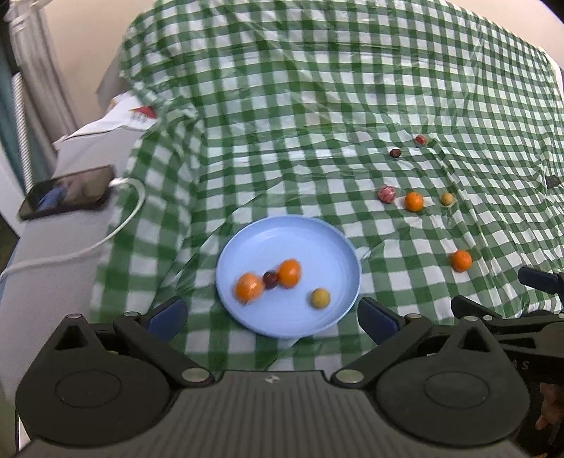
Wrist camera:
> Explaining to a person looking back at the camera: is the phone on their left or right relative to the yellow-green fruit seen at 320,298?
Right.
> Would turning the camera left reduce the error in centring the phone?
Yes.
